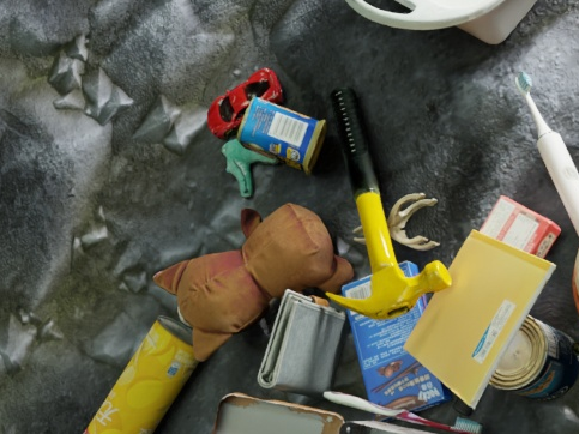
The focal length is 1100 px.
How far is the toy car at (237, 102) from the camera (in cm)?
131.0
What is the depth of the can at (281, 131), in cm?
121.7
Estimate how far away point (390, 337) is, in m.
1.160
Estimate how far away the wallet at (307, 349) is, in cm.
116.3
